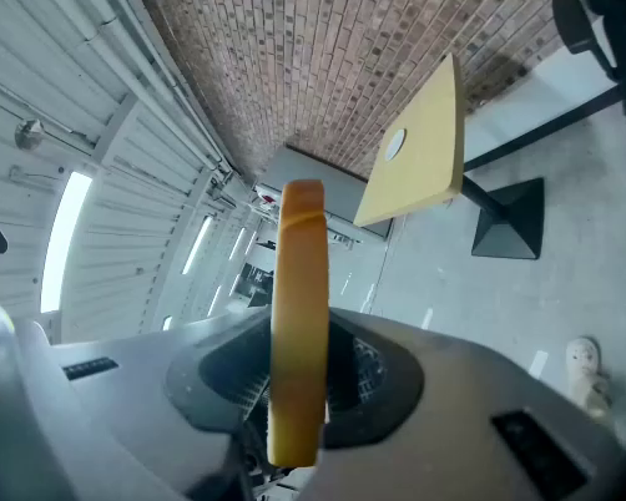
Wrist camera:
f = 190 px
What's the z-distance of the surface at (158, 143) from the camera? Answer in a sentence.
I'd estimate 164.5 cm.
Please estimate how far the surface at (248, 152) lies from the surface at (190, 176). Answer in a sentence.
They're about 115.0 cm apart.
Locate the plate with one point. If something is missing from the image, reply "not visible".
(395, 142)
